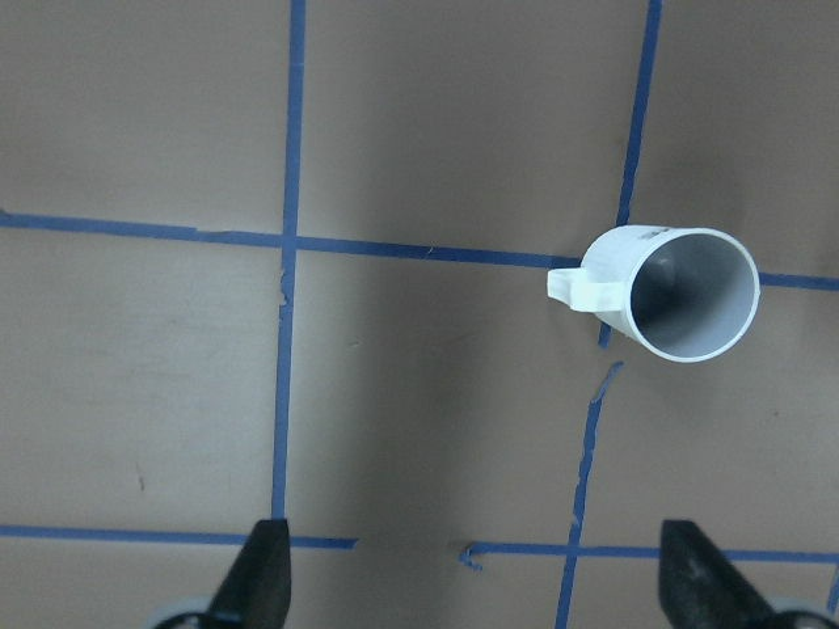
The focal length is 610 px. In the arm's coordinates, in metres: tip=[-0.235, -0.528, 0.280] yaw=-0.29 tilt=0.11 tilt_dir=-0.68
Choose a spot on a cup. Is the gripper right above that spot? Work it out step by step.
Cup: at (677, 288)
Spot straight below the gripper: (403, 333)
Gap right in the picture: about 0.204 m
Gap up in the picture: about 0.030 m
Picture right, in the arm's axes = (cos(yaw), sin(yaw)) = (cos(-0.29), sin(-0.29)) = (0.958, -0.286)
Picture up, in the arm's axes = (-sin(yaw), cos(yaw)) = (0.286, 0.958)
Move = gap right * picture right + gap up * picture up = 0.204 * (0.958, -0.286) + 0.030 * (0.286, 0.958) = (0.204, -0.030) m
Target = tip + move = (-0.235, -0.528) + (0.204, -0.030) = (-0.031, -0.558) m
Distance to move = sqrt(0.204^2 + (-0.030)^2) = 0.206 m
Lined up (within 0.02 m)? 0.206 >= 0.02, so no
